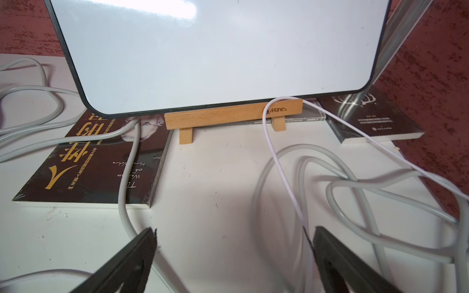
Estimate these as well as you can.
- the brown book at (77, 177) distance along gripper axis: 9 cm
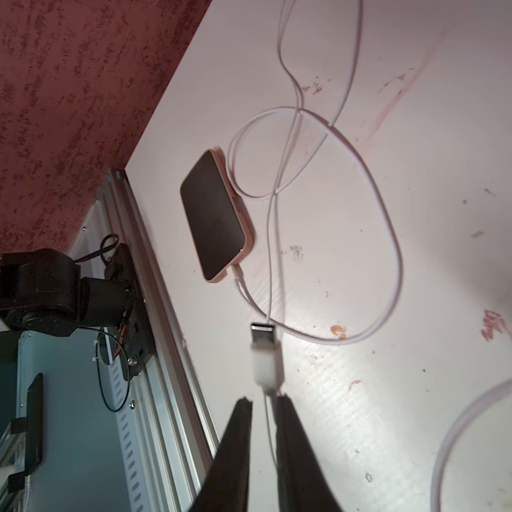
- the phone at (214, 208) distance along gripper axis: 25 cm
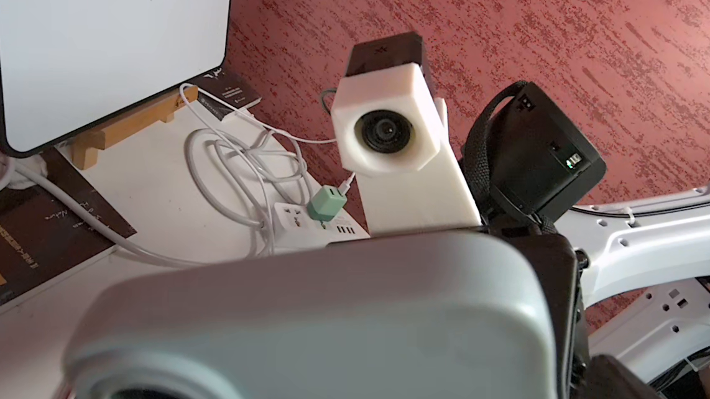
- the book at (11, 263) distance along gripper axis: 19 cm
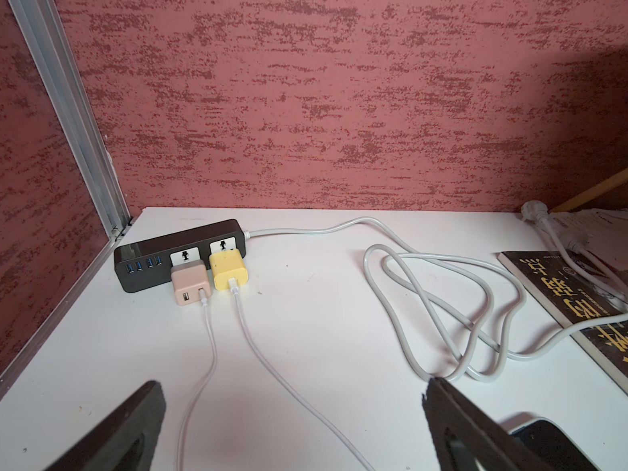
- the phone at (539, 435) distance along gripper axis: 7 cm
